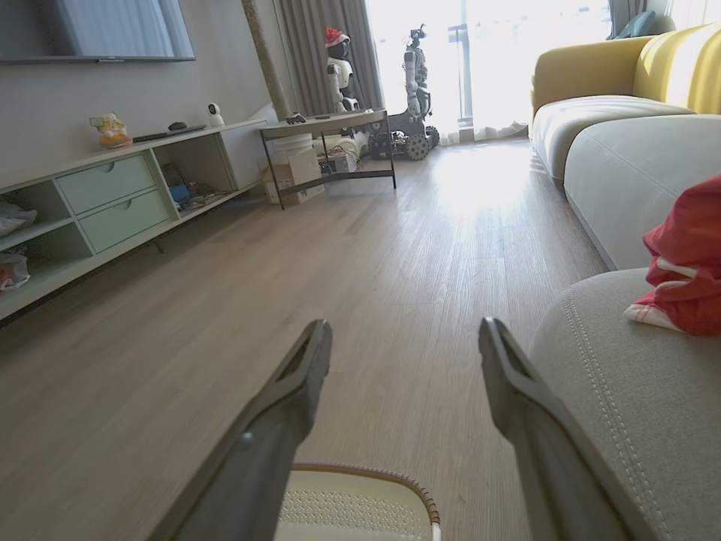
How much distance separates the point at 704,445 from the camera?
0.709 feet

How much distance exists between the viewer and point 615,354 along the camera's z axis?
0.314 meters

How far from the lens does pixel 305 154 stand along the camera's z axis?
2.466 meters

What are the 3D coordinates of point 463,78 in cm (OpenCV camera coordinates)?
(97.8, -181.8, 343.9)

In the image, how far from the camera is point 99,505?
2.354 feet

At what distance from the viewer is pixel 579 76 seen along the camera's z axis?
2290 mm

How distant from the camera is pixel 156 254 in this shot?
204.8 centimetres

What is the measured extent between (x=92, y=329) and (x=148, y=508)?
93.2 centimetres

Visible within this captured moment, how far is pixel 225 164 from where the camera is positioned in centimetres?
220.4

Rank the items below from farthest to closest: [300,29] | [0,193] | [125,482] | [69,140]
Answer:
[300,29], [69,140], [0,193], [125,482]

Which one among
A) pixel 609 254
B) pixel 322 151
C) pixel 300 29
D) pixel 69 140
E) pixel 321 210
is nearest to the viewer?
pixel 609 254

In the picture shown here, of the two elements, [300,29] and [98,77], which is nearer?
[98,77]

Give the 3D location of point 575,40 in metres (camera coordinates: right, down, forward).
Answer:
(1.857, -1.992, 3.012)

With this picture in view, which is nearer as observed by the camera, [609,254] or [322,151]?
[609,254]

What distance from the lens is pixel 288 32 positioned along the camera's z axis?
11.478 ft

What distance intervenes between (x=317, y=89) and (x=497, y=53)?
171.0 centimetres

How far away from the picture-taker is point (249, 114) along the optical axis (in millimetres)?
2945

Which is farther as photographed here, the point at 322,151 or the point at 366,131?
the point at 366,131

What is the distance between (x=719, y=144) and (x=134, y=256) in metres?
2.418

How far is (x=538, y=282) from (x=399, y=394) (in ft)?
1.901

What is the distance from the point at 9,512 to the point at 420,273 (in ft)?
3.684

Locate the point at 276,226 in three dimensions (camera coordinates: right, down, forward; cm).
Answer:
(-45.5, -23.8, 210.3)

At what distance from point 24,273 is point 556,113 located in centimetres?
241.3
